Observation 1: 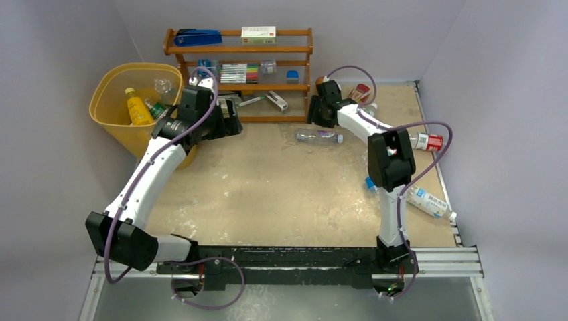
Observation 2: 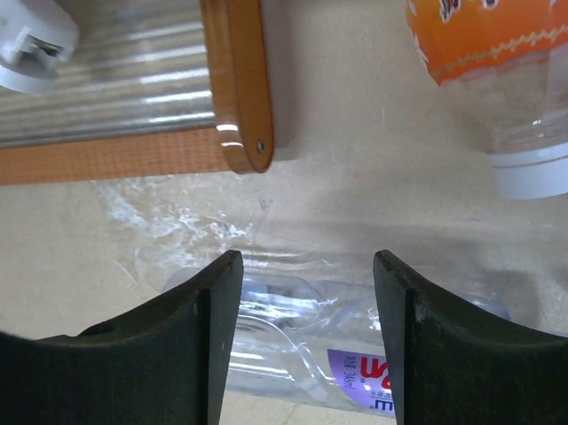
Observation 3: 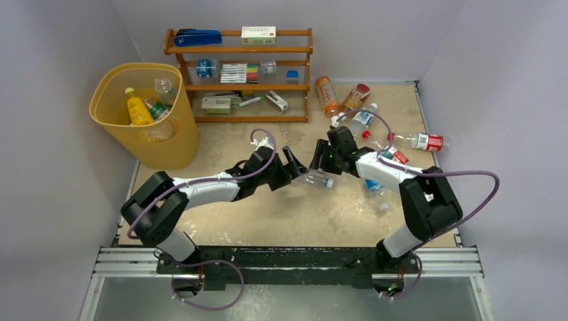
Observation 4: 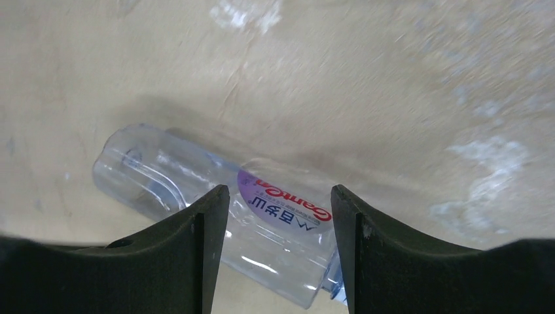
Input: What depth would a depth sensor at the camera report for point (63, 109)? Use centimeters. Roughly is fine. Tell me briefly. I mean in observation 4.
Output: Around 25cm.
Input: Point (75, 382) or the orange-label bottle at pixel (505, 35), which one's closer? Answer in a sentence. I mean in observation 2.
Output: Pretty sure it's point (75, 382).
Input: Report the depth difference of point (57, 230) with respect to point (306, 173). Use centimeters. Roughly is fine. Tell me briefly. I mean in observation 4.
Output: by 15cm
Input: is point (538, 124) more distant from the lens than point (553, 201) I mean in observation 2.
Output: no
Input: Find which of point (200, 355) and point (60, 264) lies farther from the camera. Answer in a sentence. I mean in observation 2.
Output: My answer is point (60, 264).
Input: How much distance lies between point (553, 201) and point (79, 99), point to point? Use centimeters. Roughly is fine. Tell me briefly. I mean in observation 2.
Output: 24cm or so.
